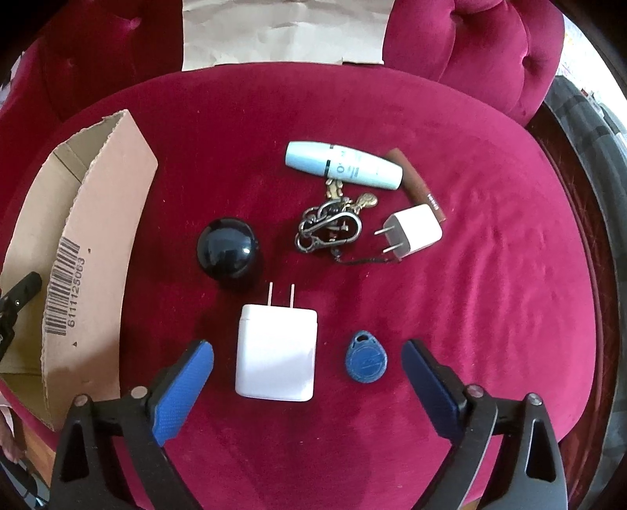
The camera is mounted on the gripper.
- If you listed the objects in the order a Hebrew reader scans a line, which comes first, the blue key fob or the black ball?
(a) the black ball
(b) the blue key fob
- (b)
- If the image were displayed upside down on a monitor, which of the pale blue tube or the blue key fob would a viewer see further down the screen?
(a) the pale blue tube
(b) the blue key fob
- (a)
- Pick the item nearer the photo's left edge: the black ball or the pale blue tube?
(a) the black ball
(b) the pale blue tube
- (a)
